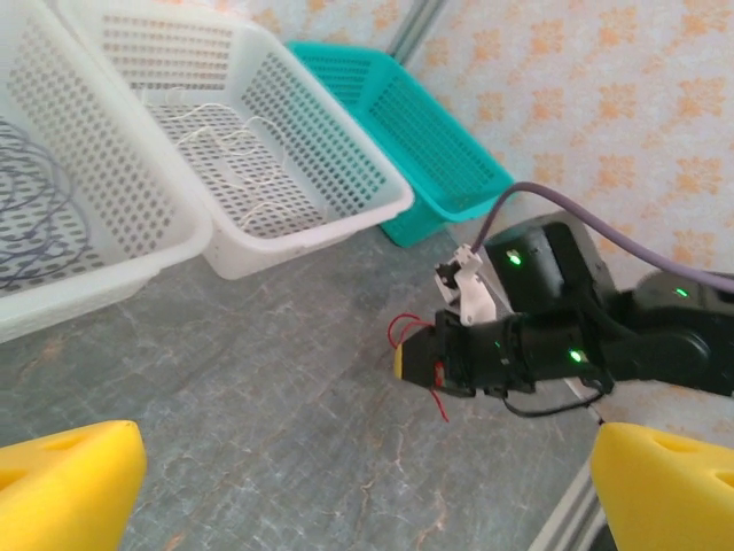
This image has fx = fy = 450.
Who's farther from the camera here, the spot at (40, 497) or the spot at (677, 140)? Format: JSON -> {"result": "spot at (677, 140)"}
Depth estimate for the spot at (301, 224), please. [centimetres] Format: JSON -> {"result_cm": 55.5}
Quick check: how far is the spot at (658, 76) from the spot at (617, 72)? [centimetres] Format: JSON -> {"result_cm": 5.0}
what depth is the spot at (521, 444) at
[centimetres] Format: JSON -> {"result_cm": 52.7}
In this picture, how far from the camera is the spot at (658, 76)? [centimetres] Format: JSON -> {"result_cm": 57.5}
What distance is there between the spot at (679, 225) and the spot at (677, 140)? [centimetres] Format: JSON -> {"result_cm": 11.0}
